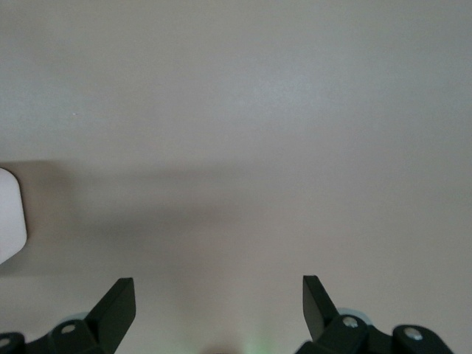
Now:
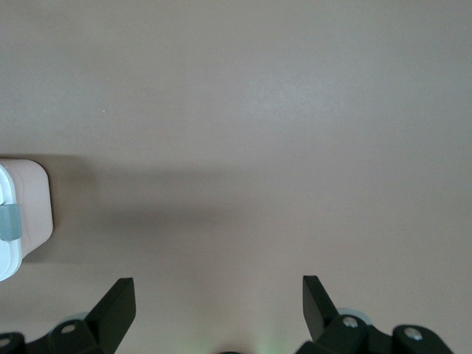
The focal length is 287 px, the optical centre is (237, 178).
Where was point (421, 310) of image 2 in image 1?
[406, 302]
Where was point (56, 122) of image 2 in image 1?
[24, 126]
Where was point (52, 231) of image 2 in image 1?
[26, 241]
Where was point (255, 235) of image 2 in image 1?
[236, 235]
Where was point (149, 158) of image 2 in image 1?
[124, 161]
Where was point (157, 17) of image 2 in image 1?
[125, 14]
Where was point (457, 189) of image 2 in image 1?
[437, 180]
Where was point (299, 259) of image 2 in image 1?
[282, 257]
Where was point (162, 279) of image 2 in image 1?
[144, 284]
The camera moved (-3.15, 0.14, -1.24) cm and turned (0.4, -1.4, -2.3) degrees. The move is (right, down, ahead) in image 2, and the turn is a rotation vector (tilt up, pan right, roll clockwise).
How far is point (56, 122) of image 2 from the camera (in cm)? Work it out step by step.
In image 1: (24, 126)
Lens distortion: small
Without the rotation = (24, 126) rotated by (-0.4, 1.4, 2.3) degrees = (37, 121)
Disparity in x = 37 - 56 = -19 px
Pixels from centre = 37 - 237 = -200 px
Depth = (focal length × move right - pixels from centre × move ahead) / disparity = (287 × (-3.15) - (-200) × (-1.24)) / (-19) = (-904.05 - 248) / (-19) = -1152.05 / (-19) = 60.6 cm
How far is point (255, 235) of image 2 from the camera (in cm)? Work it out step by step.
In image 1: (236, 235)
Lens distortion: small
Without the rotation = (236, 235) rotated by (-0.4, 1.4, 2.3) degrees = (241, 237)
Disparity in x = 241 - 255 = -14 px
Pixels from centre = 241 - 237 = 4 px
Depth = (focal length × move right - pixels from centre × move ahead) / disparity = (287 × (-3.15) - 4 × (-1.24)) / (-14) = (-904.05 - (-4.96)) / (-14) = -899.09 / (-14) = 64.2 cm
